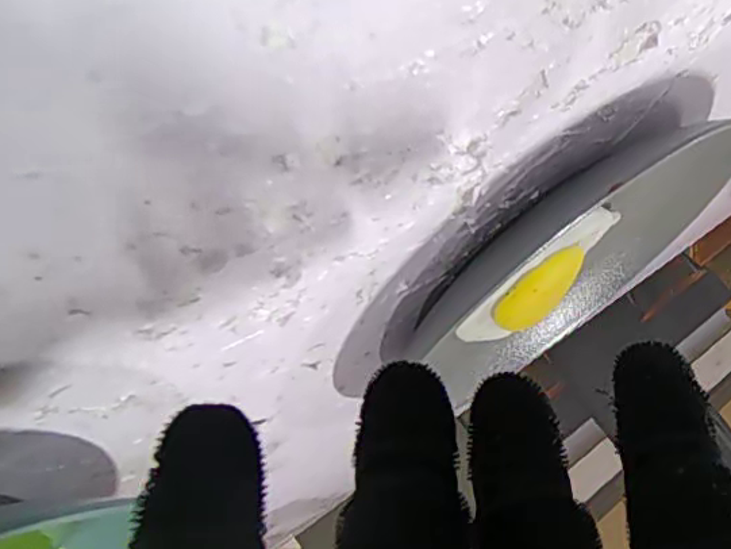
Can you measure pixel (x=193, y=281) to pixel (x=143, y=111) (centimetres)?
about 5.0 cm
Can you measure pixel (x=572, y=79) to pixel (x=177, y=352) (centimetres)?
about 11.1 cm
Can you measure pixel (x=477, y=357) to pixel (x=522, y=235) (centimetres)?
about 9.1 cm
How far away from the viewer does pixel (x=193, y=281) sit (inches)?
about 6.0 in
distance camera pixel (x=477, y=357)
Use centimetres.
about 29.6 cm
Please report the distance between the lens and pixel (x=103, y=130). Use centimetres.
about 10.8 cm
